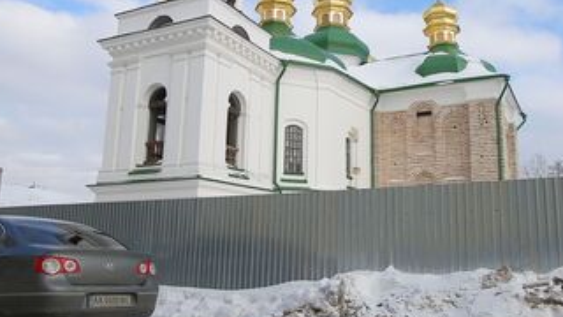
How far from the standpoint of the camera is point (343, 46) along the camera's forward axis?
29812 mm

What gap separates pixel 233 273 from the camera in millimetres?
11493

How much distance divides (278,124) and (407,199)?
1123 cm

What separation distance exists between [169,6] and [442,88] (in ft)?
36.0

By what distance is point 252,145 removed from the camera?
19488mm

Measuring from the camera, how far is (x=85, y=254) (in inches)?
278

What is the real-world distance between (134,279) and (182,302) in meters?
2.68

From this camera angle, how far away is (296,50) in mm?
22474

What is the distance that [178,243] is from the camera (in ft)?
40.6

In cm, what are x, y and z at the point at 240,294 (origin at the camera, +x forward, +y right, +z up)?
(1006, -64, -220)

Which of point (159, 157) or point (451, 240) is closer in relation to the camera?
point (451, 240)

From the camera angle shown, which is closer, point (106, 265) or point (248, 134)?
point (106, 265)

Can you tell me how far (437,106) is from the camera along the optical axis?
77.1ft

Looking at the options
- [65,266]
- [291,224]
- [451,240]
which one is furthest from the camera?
[291,224]

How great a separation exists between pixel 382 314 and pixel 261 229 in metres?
4.53

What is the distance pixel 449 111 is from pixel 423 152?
6.31 feet

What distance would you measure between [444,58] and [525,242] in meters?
17.0

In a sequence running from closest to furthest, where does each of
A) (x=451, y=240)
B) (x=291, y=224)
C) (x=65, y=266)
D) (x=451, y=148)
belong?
(x=65, y=266)
(x=451, y=240)
(x=291, y=224)
(x=451, y=148)

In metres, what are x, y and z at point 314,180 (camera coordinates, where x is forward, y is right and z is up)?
(21.27, 1.19, -0.75)

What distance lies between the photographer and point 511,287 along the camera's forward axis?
713cm

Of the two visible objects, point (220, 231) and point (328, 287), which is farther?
point (220, 231)

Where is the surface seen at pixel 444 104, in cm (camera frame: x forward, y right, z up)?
(2343, 652, 215)

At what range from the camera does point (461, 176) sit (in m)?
22.6
